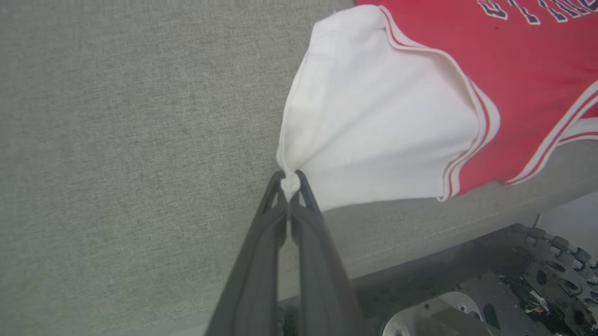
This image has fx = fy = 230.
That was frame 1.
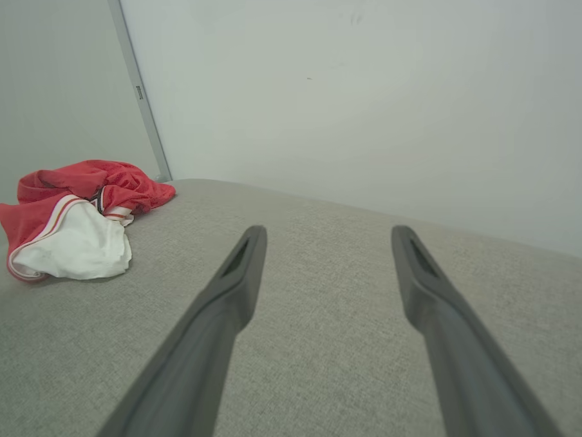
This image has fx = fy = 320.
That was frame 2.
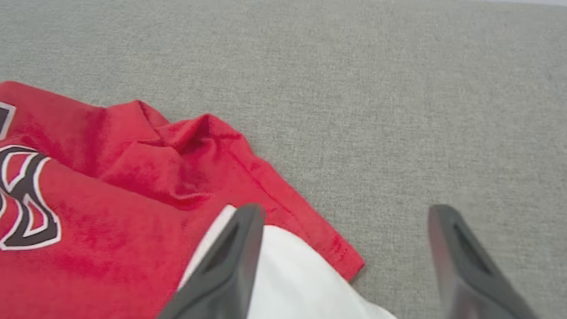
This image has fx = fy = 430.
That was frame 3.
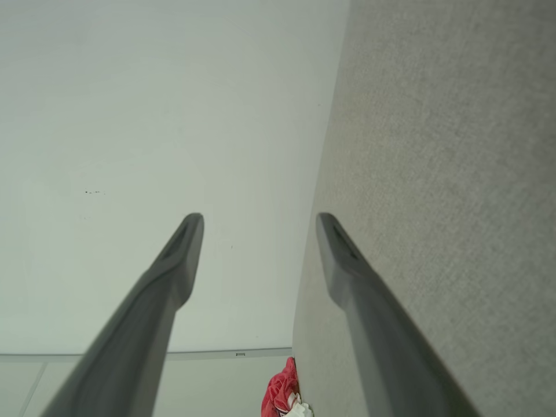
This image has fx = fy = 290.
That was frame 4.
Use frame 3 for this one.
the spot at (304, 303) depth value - 16.4 centimetres
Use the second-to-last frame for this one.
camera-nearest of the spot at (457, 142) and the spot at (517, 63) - The spot at (457, 142)
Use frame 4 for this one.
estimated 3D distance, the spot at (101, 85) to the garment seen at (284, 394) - 74.0 centimetres
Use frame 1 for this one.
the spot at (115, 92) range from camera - 15.4 centimetres
